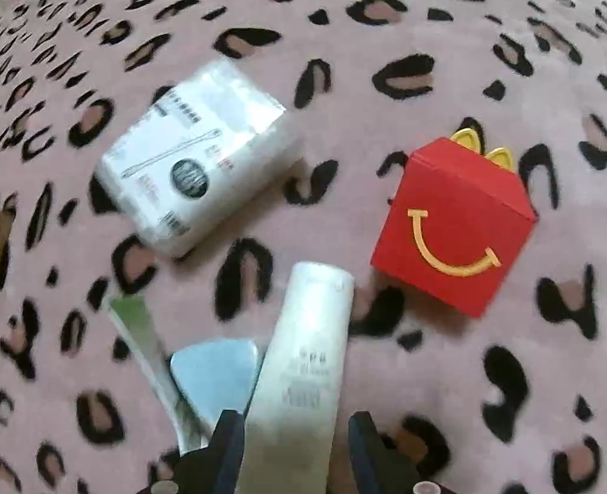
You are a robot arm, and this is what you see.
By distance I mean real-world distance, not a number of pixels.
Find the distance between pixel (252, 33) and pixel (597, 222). 0.214 m.
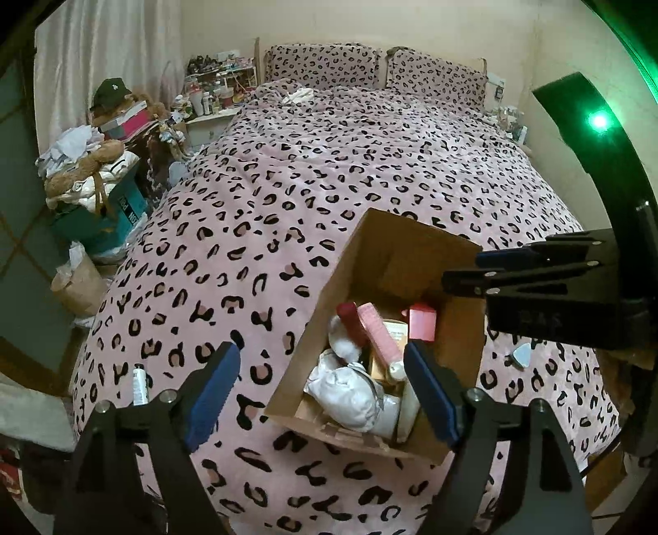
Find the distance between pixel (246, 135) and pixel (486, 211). 0.824 m.
